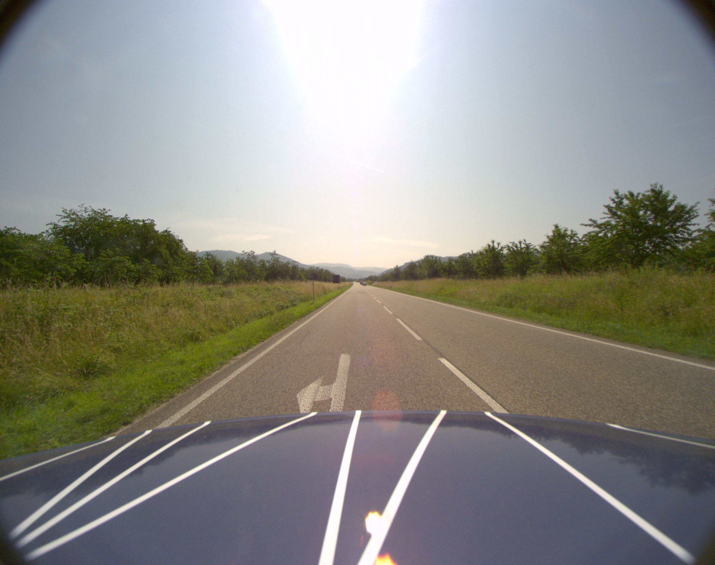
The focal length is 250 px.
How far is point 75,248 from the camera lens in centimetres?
3456

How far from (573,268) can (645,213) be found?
585 centimetres

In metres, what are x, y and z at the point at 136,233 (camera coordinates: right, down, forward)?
(-33.65, -7.77, 37.98)

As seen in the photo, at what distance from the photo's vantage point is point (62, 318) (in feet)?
17.3

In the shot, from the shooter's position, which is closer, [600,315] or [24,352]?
[24,352]

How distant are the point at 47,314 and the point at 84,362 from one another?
1.50 m

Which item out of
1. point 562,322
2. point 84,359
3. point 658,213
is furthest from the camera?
point 658,213

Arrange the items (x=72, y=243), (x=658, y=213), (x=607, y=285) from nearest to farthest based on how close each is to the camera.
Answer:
(x=607, y=285) < (x=658, y=213) < (x=72, y=243)

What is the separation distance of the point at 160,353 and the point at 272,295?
1119cm

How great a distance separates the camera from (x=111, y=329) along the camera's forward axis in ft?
19.8

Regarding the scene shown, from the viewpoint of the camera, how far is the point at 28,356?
14.3ft

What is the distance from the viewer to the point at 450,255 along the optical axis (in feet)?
196

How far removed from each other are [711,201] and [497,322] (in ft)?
57.5

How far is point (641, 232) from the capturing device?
17540 millimetres

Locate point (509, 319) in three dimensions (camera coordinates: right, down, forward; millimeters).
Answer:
(6260, 1401, 10458)

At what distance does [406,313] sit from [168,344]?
393 inches

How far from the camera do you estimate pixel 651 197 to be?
17.9m

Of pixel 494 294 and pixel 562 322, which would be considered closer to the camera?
pixel 562 322

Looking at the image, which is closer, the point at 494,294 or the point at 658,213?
the point at 494,294

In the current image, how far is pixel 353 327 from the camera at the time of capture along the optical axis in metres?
9.80

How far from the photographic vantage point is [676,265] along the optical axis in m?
28.5

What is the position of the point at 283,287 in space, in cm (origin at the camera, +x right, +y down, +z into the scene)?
(-667, 24, 2223)

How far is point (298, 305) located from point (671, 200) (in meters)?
28.0
